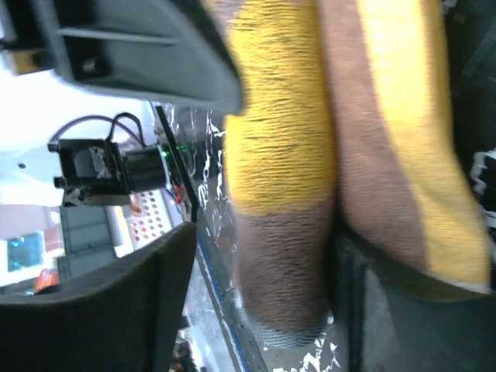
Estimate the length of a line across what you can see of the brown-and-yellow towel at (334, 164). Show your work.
Actual size ≈ 7.3 cm
Endpoints: (226, 176), (453, 152)
Size in pixels = √((453 - 226)² + (176 - 152)²) = 228 px
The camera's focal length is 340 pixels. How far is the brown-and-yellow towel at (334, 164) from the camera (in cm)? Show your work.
Depth = focal length · actual size / size in pixels = 340 · 7.3 / 228 = 10.9 cm
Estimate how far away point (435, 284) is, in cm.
7.7
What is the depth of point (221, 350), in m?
0.472
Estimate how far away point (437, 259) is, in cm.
9.3
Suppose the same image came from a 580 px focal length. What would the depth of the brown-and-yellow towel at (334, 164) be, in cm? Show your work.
Depth = focal length · actual size / size in pixels = 580 · 7.3 / 228 = 18.6 cm
